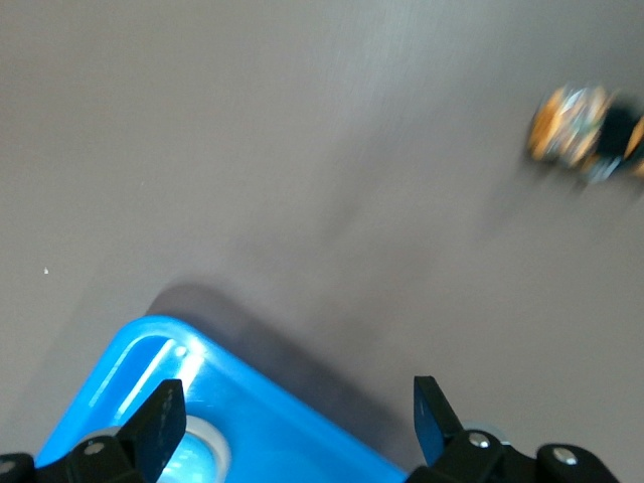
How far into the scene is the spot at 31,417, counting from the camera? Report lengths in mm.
293 mm
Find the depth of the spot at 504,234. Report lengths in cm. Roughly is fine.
24 cm
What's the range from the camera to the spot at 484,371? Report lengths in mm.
260 mm
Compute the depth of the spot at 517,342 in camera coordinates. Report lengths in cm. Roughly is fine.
25 cm
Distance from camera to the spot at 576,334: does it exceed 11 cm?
yep
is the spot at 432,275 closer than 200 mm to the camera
nope
